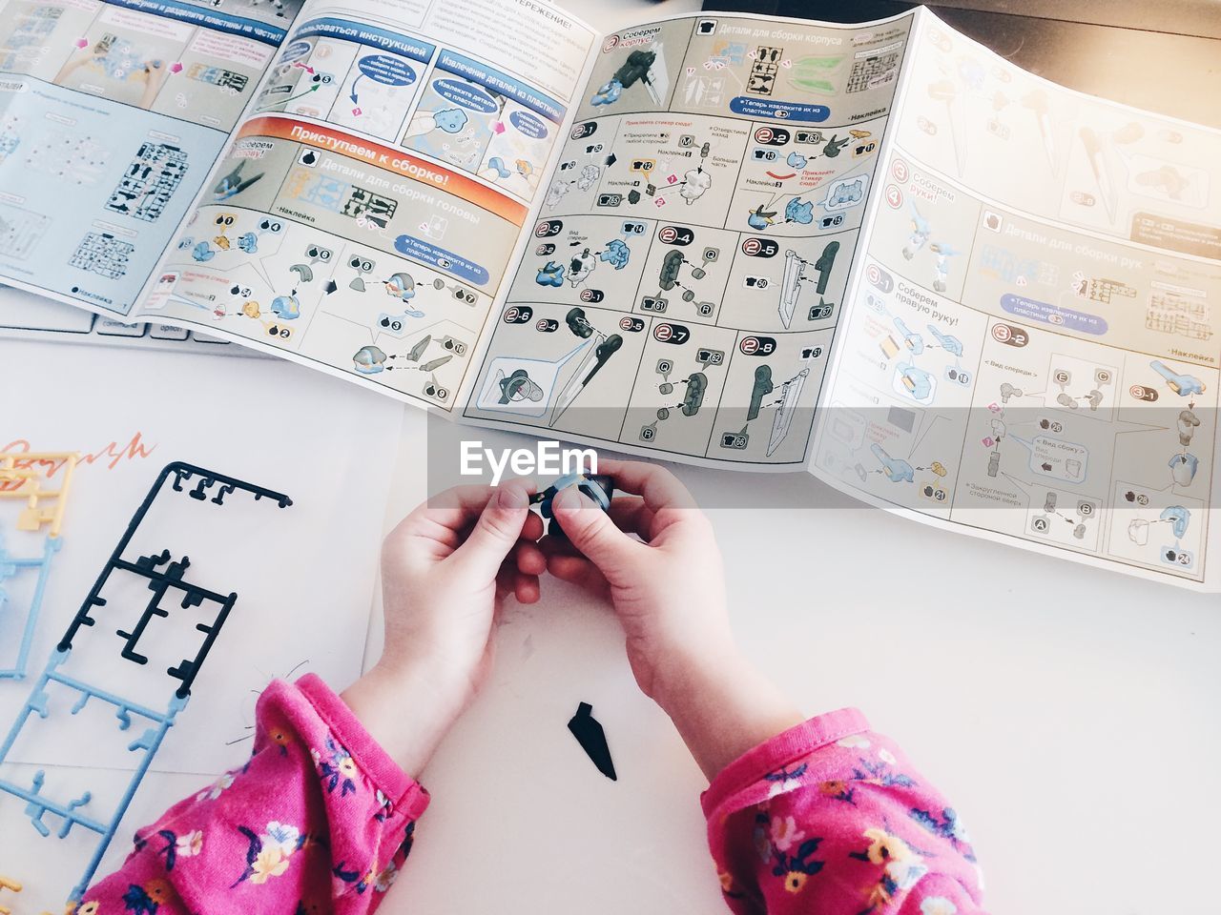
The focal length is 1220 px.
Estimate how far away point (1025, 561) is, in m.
0.59
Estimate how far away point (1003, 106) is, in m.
0.65
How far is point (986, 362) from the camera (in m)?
0.61
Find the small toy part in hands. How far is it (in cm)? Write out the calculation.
Position in the image: (583, 486)
Endpoints: (540, 514), (613, 477)
Apparent size = sqrt((613 - 540)**2 + (514 - 477)**2) = 82 px
Actual size ~ 3.8 cm
Depth = focal length * actual size / apparent size = 1220 * 3.8 / 82 = 56.5 cm
